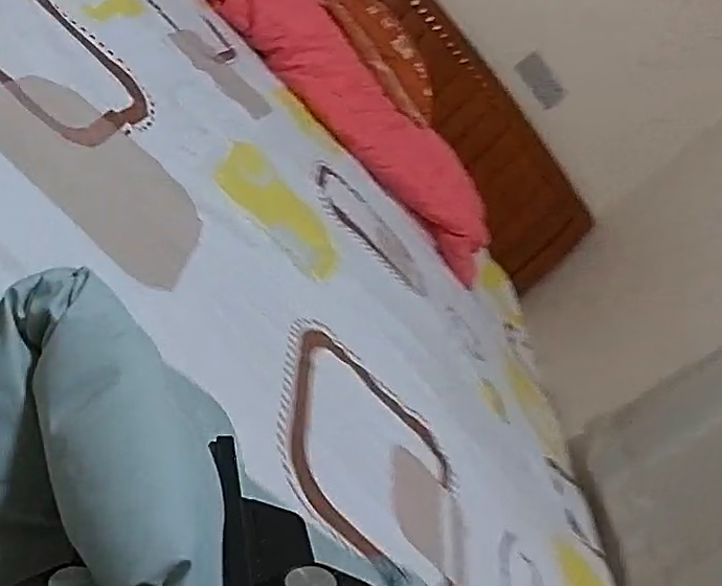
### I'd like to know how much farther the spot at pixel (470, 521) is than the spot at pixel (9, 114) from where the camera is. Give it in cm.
28

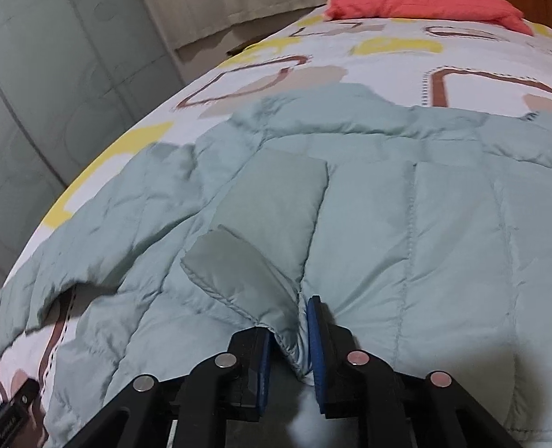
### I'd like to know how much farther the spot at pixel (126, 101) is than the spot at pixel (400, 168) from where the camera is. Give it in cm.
152

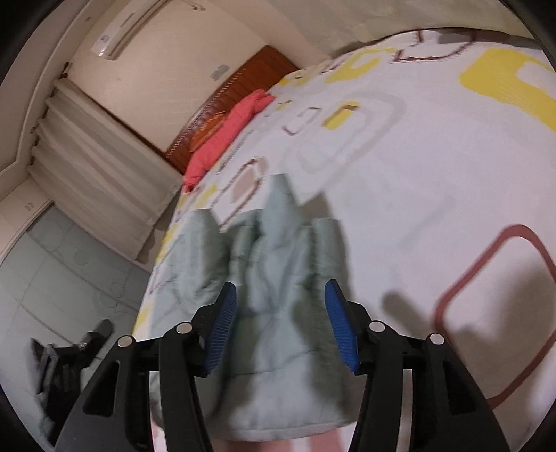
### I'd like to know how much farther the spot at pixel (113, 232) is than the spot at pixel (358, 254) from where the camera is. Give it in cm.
172

